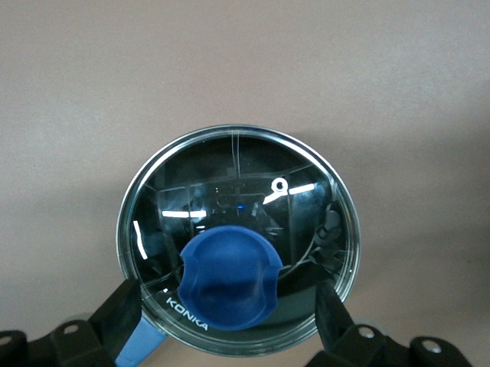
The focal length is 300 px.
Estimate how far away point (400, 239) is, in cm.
29.0
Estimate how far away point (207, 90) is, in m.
0.275
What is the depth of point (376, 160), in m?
0.279
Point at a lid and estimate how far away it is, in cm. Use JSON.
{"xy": [235, 206], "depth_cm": 19.1}
